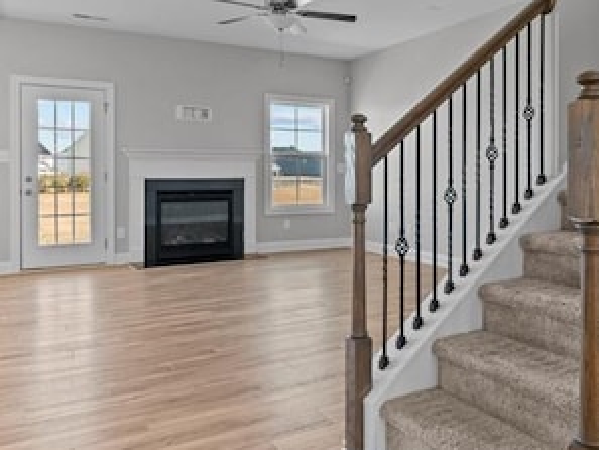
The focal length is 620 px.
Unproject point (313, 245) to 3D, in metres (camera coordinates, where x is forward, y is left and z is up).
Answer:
(8.12, -0.22, -0.24)

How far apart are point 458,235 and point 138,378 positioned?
379cm

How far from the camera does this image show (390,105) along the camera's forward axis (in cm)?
734

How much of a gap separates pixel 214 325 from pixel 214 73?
4015mm

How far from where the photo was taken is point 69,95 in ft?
22.7

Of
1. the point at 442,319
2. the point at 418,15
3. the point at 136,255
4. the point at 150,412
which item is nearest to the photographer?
the point at 442,319

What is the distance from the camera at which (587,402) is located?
4.13 ft

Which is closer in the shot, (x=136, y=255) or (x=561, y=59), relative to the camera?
(x=561, y=59)

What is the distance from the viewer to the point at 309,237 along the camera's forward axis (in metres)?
8.12

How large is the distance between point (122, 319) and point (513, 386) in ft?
10.8

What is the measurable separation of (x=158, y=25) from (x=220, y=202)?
213cm

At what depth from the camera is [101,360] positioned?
367 cm

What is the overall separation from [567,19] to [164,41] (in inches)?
215

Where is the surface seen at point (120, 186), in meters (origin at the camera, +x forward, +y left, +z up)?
(7.16, 1.91, 0.45)

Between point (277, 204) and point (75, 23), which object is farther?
point (277, 204)

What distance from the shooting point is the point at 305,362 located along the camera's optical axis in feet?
11.2

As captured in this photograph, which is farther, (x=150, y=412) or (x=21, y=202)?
(x=21, y=202)

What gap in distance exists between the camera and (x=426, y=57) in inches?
263

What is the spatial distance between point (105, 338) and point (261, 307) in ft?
3.68

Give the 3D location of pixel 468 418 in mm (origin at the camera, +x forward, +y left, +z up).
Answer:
(2030, -565, -634)

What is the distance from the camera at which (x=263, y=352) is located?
3649 millimetres

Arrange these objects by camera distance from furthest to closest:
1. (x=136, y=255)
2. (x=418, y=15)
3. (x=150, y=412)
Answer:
(x=136, y=255) → (x=418, y=15) → (x=150, y=412)

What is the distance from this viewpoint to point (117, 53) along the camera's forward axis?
7.04 metres
